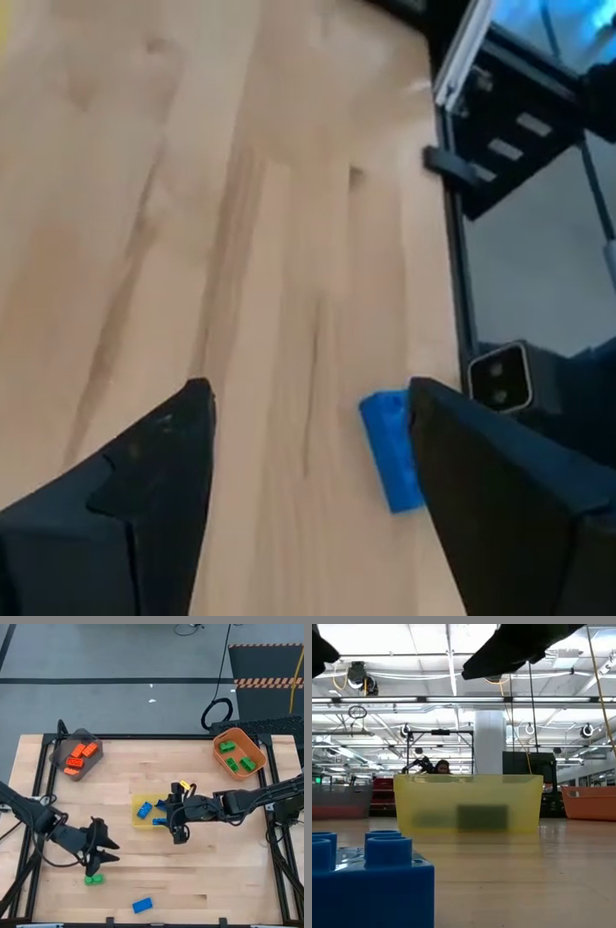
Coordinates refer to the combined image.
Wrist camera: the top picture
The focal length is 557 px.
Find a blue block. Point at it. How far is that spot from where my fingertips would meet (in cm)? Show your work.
Where the fingertips would meet: at (308, 409), depth ≈ 11.0 cm
Blue block: at (394, 449), depth ≈ 29.6 cm
Ahead = object depth - fingertip depth = 29.6 - 11.0 = 18.6 cm
Right of the fingertips ≈ 6.3 cm
Down from the fingertips ≈ 5.4 cm
Straight-line distance = sqrt(ahead^2 + right^2 + down^2) = sqrt(18.6^2 + 6.3^2 + 5.4^2) = 20.4 cm
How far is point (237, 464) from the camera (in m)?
0.27
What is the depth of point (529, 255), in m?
2.00
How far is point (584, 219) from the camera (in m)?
2.31
